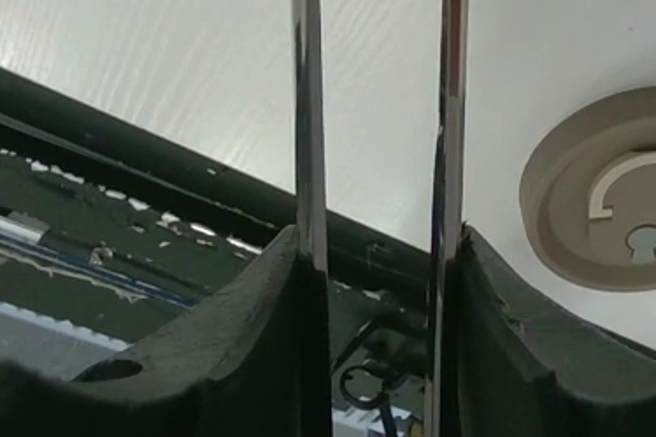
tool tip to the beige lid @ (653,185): 204 millimeters
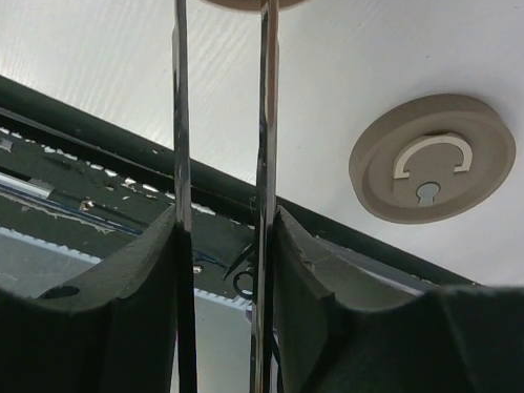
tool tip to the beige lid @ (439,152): 212 millimeters
